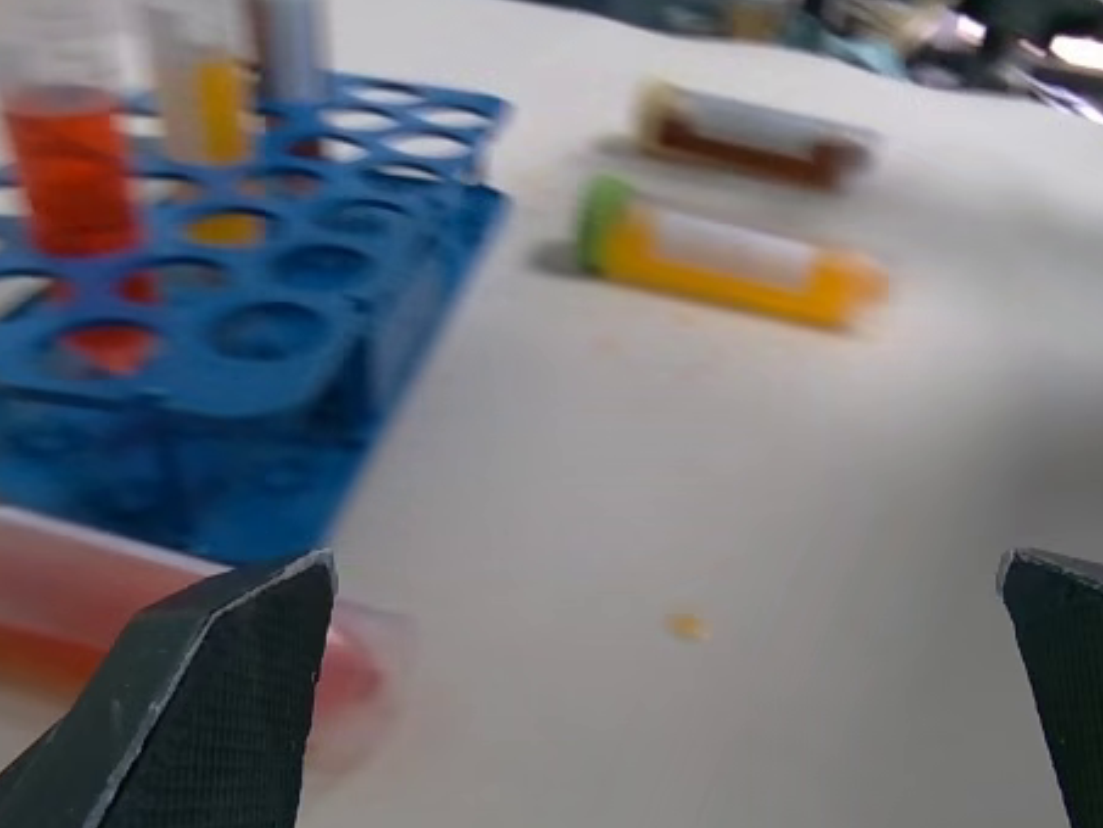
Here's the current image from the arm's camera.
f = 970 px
1. narrower than 10mm, the yellow tube seen at (639, 242)? (yes/no)
No
2. The yellow tube seen at (639, 242) — real length (millimeters)?
Around 105mm
